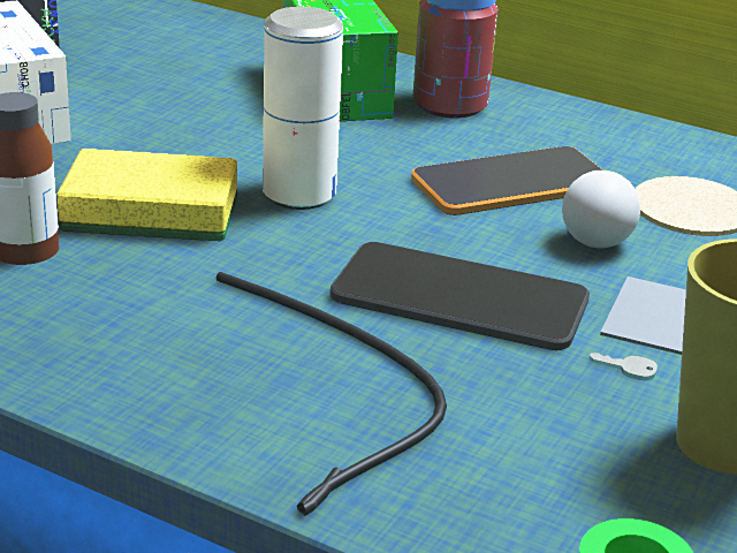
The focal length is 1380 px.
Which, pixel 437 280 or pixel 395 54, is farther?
pixel 395 54

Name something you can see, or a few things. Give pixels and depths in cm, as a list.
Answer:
- phone [502, 180]: 101.7 cm
- sponge [149, 195]: 92.2 cm
- coaster [694, 206]: 100.4 cm

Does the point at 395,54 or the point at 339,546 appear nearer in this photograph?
the point at 339,546

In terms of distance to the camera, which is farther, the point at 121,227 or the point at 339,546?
the point at 121,227

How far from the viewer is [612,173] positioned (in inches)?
36.72

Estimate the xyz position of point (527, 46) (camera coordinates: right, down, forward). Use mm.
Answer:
(160, -231, 1383)

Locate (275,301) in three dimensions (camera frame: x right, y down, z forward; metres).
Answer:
(-0.058, 0.015, 0.864)

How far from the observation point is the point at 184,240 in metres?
0.93

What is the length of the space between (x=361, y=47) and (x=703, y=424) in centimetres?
47.9

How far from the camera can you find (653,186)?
3.382 feet

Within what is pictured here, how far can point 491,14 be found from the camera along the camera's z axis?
1.10 m

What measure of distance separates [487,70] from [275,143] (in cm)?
24.4

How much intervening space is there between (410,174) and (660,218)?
18.8cm

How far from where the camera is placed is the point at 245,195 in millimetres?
994

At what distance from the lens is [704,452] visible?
73.6 cm

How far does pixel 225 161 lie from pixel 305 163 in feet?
0.20

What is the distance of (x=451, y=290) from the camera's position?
87.4cm

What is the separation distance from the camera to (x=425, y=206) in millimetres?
992
